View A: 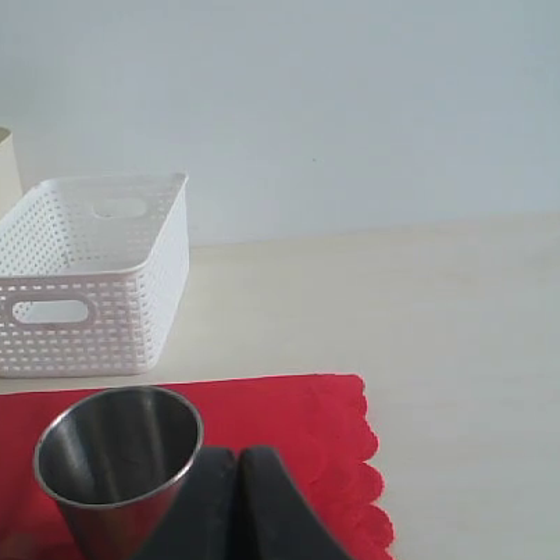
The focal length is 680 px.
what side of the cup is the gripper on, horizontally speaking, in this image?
Right

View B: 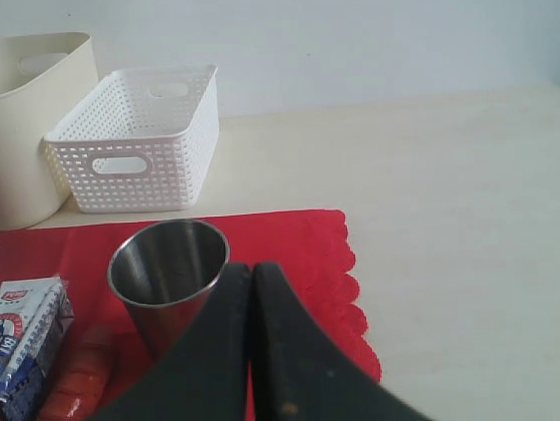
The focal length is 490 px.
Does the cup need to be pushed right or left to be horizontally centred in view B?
Right

